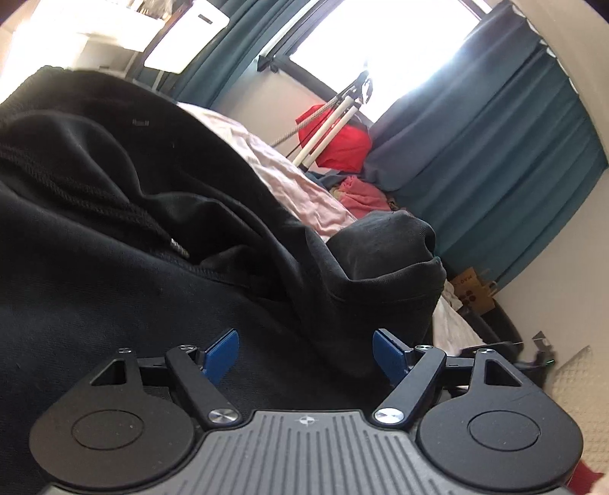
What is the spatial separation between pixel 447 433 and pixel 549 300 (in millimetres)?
2194

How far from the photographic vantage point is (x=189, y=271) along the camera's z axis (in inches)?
7.93

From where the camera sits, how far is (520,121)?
4.288ft

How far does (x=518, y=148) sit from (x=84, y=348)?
7.145 ft

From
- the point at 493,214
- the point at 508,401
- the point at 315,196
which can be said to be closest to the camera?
the point at 508,401

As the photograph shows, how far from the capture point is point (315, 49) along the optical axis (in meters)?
1.411

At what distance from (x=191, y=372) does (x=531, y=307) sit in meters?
2.254

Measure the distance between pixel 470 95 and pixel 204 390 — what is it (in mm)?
1904

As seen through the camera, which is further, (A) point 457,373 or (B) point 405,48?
(B) point 405,48

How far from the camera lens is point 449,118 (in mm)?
1375

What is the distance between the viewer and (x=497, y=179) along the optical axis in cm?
153.1

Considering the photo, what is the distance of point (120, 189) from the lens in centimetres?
20.1

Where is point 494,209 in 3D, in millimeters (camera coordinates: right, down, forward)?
(1272, -401, 1637)

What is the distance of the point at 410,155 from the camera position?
1.500 meters

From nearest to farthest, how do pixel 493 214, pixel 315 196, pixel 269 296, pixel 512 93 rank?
pixel 269 296, pixel 315 196, pixel 512 93, pixel 493 214

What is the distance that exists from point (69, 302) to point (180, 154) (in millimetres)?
205

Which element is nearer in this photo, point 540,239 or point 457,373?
point 457,373

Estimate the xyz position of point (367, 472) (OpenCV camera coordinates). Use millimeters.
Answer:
(11, 39, 44)

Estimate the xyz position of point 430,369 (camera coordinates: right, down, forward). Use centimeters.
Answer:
(4.1, 3.4, 8.6)

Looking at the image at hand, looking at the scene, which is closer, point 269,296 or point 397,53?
point 269,296

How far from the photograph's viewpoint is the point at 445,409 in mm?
60

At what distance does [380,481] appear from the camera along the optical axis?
0.135 ft

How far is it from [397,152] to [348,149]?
1.355 ft
